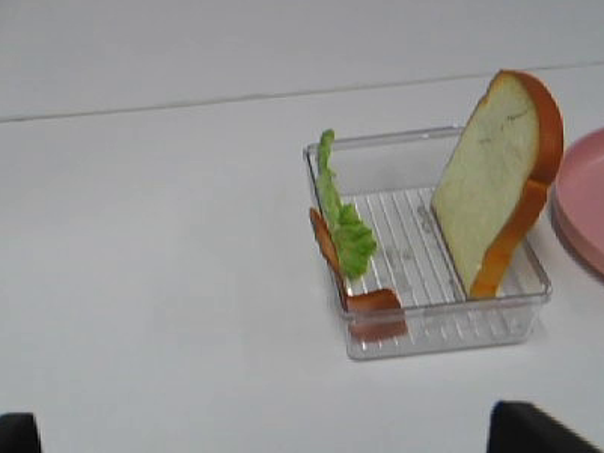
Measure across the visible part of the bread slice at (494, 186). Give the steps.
Actual size: about 13.8 cm
Edges: (456, 267), (542, 85)
Apparent size = sqrt((542 - 456)^2 + (267 - 85)^2) = 201 px
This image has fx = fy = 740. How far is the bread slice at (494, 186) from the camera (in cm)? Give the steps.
Depth = focal length * actual size / apparent size = 740 * 13.8 / 201 = 50.8 cm
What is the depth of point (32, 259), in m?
0.589
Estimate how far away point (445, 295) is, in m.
0.535
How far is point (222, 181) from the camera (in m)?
0.649
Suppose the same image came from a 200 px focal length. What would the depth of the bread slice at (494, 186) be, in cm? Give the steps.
Depth = focal length * actual size / apparent size = 200 * 13.8 / 201 = 13.7 cm
